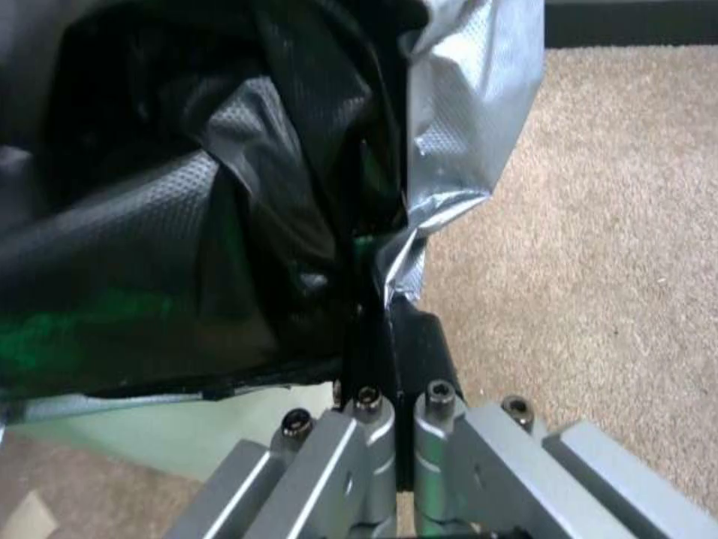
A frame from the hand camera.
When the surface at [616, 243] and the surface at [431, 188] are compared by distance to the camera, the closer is the surface at [431, 188].
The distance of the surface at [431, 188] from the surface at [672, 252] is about 41 centimeters.
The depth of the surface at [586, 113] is 46 centimeters.
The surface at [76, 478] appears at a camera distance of 32 centimeters.
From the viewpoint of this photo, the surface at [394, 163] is 11 centimeters away.
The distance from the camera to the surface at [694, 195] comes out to 41 centimeters.
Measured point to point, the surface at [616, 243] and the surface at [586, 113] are 15 centimeters apart.
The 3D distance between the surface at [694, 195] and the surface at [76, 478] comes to 67 centimeters.
